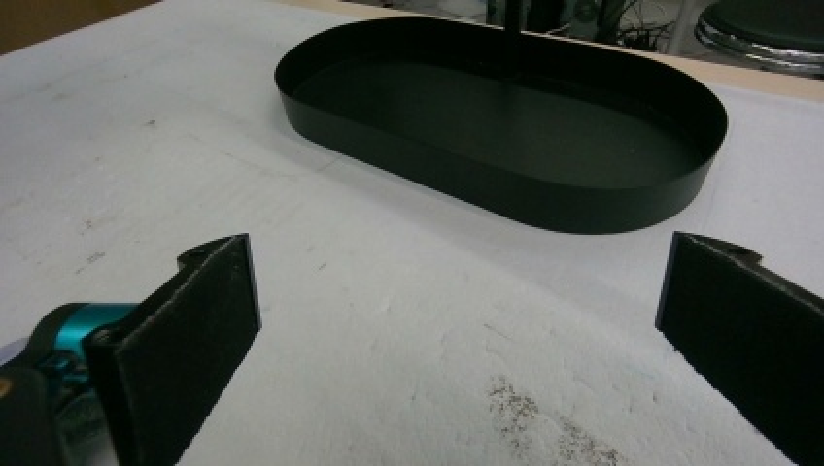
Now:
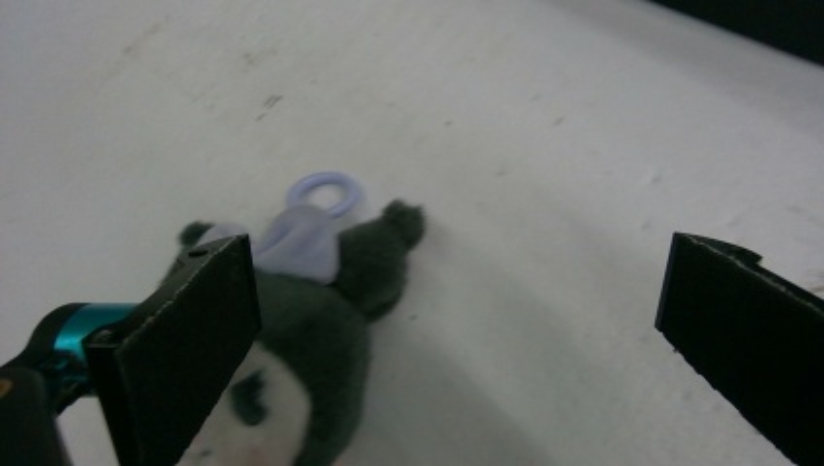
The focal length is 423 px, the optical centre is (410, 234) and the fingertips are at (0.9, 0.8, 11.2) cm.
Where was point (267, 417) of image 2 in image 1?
out of view
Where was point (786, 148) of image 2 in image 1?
[487, 280]
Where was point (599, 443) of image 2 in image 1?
out of view
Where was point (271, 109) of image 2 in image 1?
[91, 264]
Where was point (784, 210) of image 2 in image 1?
[481, 327]
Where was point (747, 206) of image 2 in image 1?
[454, 326]
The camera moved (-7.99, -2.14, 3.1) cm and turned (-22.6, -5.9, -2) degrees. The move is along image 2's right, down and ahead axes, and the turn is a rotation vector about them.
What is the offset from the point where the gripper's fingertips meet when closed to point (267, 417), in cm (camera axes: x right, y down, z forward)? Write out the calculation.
In image 1: out of view, so can't triangulate
Depth by eye ≈ 10.7 cm
Right of the camera = (x - centre x) * depth / focal length = (267 - 410) * 10.7 / 423 = -3.6 cm
Down from the camera = (y - centre y) * depth / focal length = (417 - 234) * 10.7 / 423 = 4.6 cm
Offset = (right, down, depth) - fingertips = (-3.6, 4.6, 10.7) - (0.9, 0.8, 11.2) = (-4.5, 3.8, -0.5) cm
If I closed now, would that point be between the fingertips? no
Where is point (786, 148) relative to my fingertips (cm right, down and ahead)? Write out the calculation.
In image 1: (487, 280)
Lens distortion: small
Without the rotation = (487, 280) rotated by (22.6, 5.9, 2) degrees = (538, 112)
Disparity in x = 538 - 786 = -248 px
Pixels from centre = 538 - 410 = 128 px
Depth = (focal length * move right - pixels from centre * move ahead) / disparity = (423 * (-7.99) - 128 * 3.1) / (-248) = (-3379.77 - 396.8) / (-248) = -3776.57 / (-248) = 15.2 cm
Right of the camera = (x - centre x) * depth / focal length = (786 - 410) * 15.2 / 423 = 13.5 cm
Down from the camera = (y - centre y) * depth / focal length = (148 - 234) * 15.2 / 423 = -3.1 cm
Offset = (right, down, depth) - fingertips = (13.5, -3.1, 15.2) - (0.9, 0.8, 11.2) = (12.6, -3.9, 4.0) cm
If I closed now, would that point be between the fingertips? no
